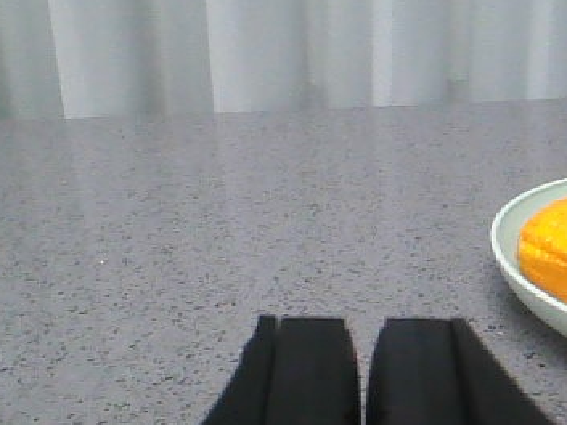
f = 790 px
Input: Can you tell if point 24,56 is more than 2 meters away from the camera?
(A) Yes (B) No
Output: (B)
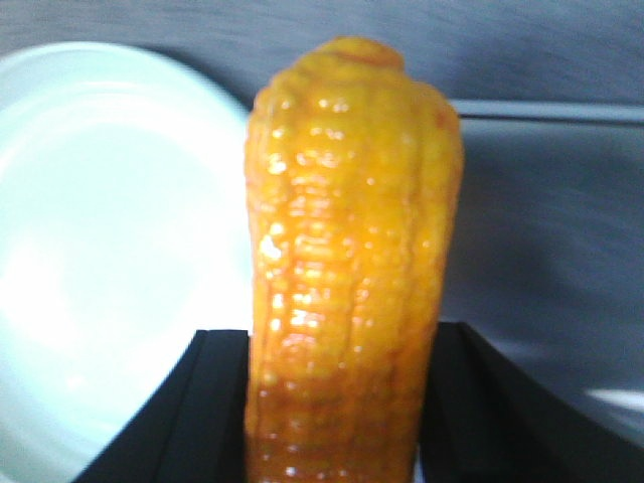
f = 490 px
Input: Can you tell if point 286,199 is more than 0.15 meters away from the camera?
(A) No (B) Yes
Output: (A)
